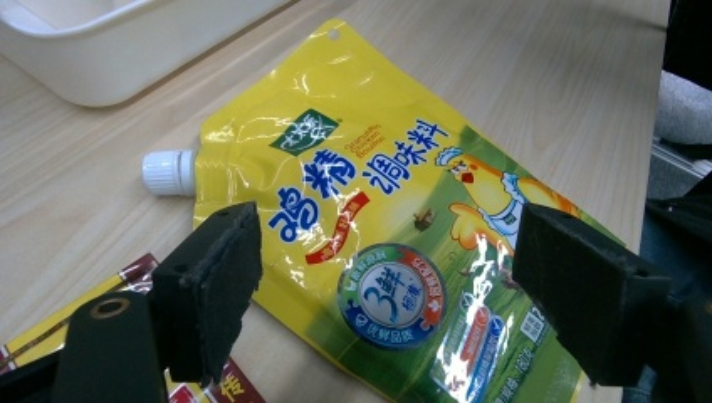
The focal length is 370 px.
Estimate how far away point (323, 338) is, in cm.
14.0
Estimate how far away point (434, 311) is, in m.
0.14
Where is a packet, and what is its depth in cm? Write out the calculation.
Position in the image: (388, 193)
Edge pixels: (227, 104), (576, 381)
Apparent size = sqrt((576 - 227)**2 + (381 - 104)**2) = 446 px
Real size ~ 20.1 cm
Depth = focal length * real size / apparent size = 370 * 20.1 / 446 = 16.7 cm
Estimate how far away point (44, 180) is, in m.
0.17
